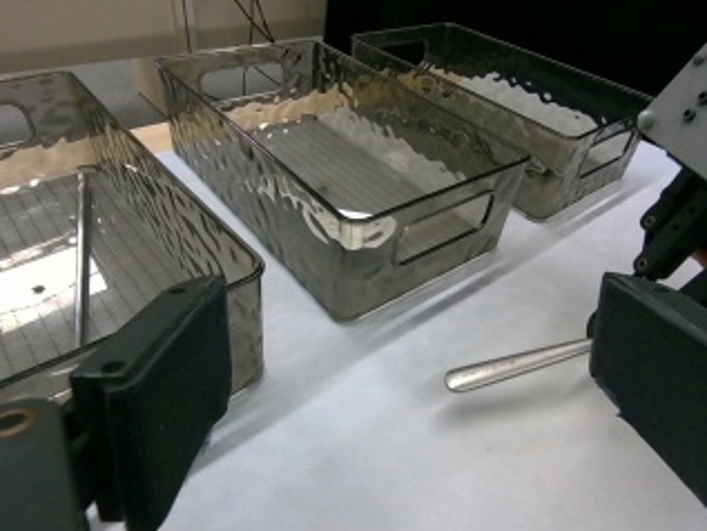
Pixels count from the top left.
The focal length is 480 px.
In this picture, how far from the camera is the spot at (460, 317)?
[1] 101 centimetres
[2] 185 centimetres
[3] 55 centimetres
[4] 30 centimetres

4

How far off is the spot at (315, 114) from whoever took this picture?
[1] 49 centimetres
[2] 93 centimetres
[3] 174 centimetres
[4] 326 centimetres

1

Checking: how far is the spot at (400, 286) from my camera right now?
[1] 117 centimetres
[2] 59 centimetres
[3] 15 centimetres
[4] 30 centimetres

4

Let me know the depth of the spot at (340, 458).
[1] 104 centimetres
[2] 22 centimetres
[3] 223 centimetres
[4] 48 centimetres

2

